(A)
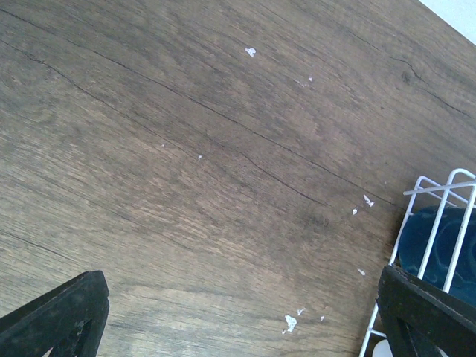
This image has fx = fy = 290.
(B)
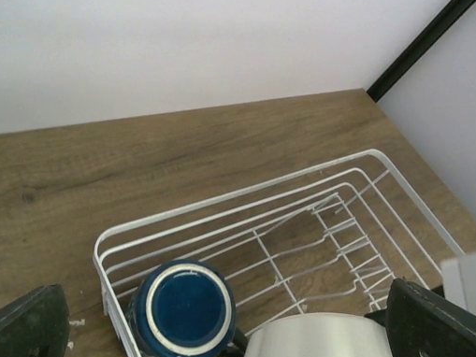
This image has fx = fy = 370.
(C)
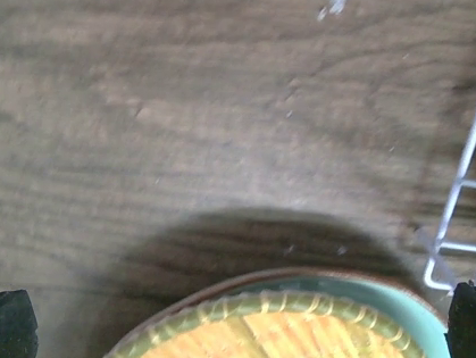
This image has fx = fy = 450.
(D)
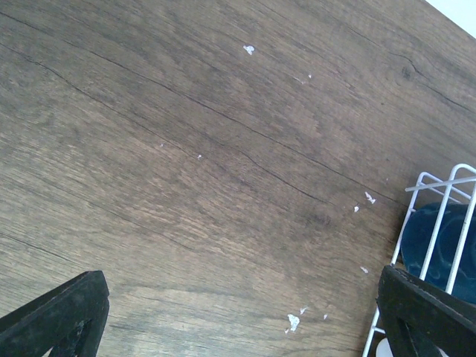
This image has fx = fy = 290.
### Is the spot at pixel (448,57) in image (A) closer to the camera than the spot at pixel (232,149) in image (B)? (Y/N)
Y

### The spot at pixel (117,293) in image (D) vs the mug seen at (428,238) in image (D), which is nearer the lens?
The spot at pixel (117,293) in image (D)

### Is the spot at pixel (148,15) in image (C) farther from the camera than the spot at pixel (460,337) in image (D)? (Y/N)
Y

